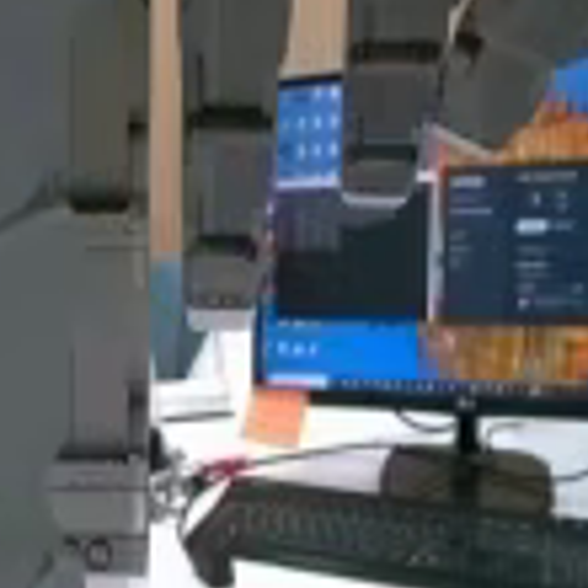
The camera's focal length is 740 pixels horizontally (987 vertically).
In this photo, does point (579, 157) lie less than 1800 mm from the point the shot was taken from?
yes

In this photo, does point (323, 446) lie less than 1600 mm from the point the shot was taken from?
yes

In this photo, does point (360, 366) lie less than 800 mm from the point the shot was taken from?
no

In this photo, does point (195, 478) lie less than 400 mm from the point the shot was taken from?
no

In this photo, does point (163, 120) lie less than 2000 mm from the point the shot was taken from?
no

In this photo, does point (163, 152) lie less than 5000 mm from the point the shot was taken from?
yes

